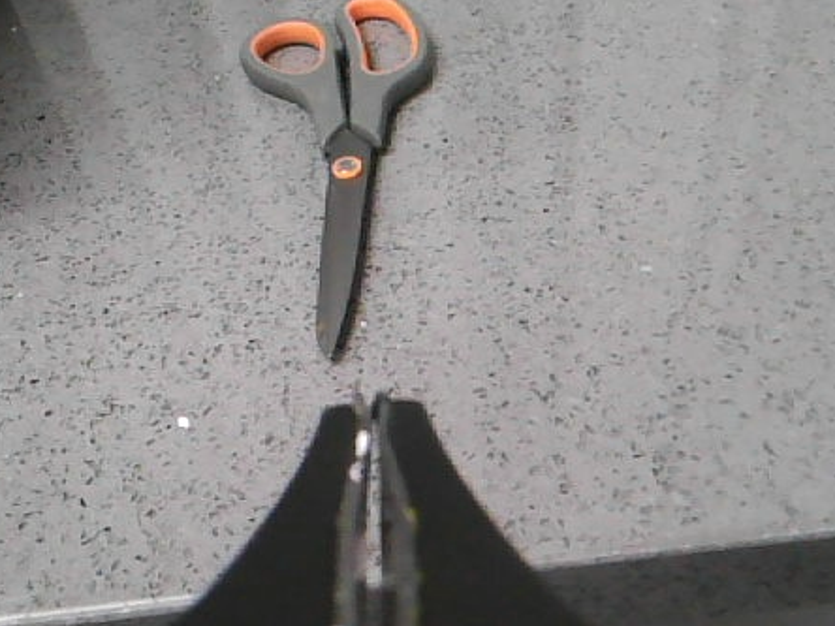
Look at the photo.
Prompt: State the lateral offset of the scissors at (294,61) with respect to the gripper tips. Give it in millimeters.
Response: left 31 mm

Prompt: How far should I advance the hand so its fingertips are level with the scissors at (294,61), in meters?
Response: roughly 0.297 m

